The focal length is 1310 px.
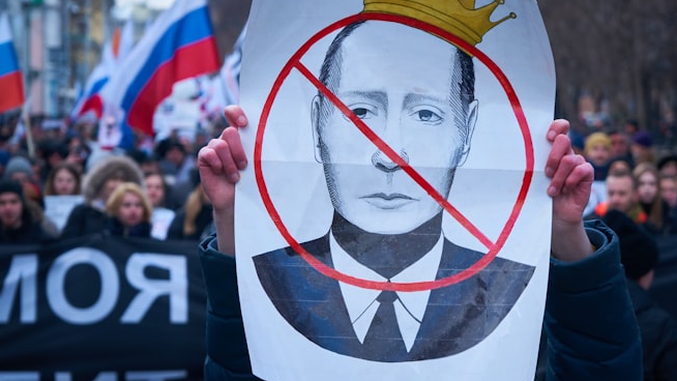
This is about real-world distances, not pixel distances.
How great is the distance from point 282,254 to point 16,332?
5.51 meters

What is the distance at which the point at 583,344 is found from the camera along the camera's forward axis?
244 centimetres

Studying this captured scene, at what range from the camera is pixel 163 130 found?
2890cm

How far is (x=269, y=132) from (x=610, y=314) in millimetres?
717

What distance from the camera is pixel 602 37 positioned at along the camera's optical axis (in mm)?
45614

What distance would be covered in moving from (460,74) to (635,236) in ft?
7.89

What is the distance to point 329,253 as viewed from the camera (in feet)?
7.40

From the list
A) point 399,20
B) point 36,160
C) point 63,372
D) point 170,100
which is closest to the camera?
point 399,20

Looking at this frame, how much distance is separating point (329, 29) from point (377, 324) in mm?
508

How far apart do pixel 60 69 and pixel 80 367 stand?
49416 mm

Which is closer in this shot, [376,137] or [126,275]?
[376,137]

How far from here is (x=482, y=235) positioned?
2.24 metres

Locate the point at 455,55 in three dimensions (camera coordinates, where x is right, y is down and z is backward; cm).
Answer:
(20, -23, -223)

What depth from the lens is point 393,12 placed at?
2.22 meters

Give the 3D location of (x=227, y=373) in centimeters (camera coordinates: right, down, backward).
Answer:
(-21, 34, -244)

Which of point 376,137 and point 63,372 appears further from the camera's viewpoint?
point 63,372

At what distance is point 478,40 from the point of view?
87.0 inches

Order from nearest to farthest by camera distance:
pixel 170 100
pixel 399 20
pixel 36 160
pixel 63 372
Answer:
pixel 399 20
pixel 63 372
pixel 36 160
pixel 170 100

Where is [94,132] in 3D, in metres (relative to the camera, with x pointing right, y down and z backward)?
(-6.04, -1.45, -32.66)

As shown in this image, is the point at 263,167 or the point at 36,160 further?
the point at 36,160

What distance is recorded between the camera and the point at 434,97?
224 cm

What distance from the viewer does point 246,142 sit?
2.26 meters

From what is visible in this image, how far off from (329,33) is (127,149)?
525 inches
